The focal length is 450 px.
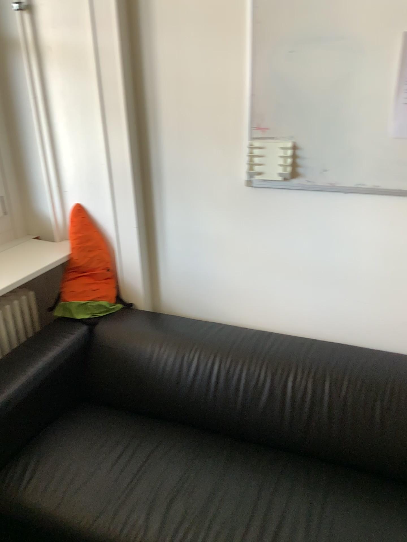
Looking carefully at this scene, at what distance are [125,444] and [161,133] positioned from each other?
3.83 feet

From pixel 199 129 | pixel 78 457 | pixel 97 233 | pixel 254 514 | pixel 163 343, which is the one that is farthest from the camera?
pixel 97 233

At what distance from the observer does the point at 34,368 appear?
167 cm

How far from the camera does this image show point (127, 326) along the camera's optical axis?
73.7 inches

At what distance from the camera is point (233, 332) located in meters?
1.89

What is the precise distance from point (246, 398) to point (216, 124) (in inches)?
39.6

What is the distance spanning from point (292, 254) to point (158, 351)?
64cm

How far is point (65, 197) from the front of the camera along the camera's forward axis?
6.64 ft

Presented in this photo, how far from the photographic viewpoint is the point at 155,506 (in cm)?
133

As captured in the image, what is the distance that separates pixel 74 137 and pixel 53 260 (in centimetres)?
53

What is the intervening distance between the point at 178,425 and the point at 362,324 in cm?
80

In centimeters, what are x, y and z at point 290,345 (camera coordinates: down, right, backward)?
(32, 35, -178)

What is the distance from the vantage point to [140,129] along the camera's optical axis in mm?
1781

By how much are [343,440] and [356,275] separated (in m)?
0.57

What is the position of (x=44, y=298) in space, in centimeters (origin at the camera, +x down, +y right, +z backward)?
(17, -80, -228)

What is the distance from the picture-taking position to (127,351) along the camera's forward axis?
5.92 ft

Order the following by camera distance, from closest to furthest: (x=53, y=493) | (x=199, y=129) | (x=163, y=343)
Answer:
(x=53, y=493), (x=199, y=129), (x=163, y=343)

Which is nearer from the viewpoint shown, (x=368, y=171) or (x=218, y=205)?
(x=368, y=171)

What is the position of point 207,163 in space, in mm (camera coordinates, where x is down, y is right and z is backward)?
(-390, 20, -1715)

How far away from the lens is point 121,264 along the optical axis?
2020mm

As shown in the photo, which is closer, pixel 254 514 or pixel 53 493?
pixel 254 514

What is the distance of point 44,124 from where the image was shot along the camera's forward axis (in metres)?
1.93

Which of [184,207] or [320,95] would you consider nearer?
[320,95]
